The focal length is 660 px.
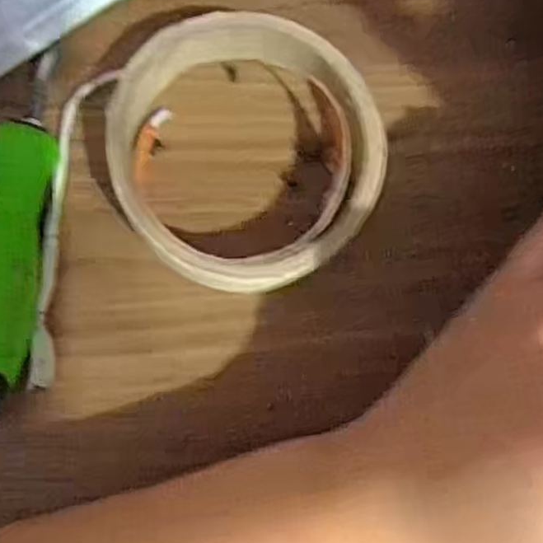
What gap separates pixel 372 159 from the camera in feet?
0.703

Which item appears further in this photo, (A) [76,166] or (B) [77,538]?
(A) [76,166]

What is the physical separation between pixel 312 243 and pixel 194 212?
1.76 inches

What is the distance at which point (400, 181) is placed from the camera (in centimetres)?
23.4

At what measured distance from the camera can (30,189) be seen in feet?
0.689

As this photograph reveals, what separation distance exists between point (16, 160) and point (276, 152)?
0.282 feet

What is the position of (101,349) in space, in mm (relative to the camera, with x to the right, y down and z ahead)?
(-55, 25, 213)

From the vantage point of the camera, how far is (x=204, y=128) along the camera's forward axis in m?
0.233

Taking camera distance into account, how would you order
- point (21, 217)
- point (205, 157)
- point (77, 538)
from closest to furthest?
1. point (77, 538)
2. point (21, 217)
3. point (205, 157)

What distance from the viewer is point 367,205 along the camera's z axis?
0.696ft

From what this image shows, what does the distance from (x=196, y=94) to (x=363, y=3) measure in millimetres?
70

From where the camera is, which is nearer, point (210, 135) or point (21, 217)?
point (21, 217)

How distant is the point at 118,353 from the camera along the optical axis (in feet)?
0.703

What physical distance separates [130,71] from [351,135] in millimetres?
73

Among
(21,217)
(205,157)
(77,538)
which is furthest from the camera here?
(205,157)

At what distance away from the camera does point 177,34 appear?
0.215 m

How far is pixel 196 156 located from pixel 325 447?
10.9 centimetres

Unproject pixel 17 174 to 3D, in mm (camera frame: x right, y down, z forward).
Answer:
(-80, -31, 208)

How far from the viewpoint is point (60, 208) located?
0.217 metres

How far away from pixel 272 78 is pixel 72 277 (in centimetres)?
9.8

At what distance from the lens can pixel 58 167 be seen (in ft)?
0.720

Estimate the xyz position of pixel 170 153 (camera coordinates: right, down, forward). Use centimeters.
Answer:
(-3.5, -4.1, 22.9)

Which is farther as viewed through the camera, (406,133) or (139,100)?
(406,133)
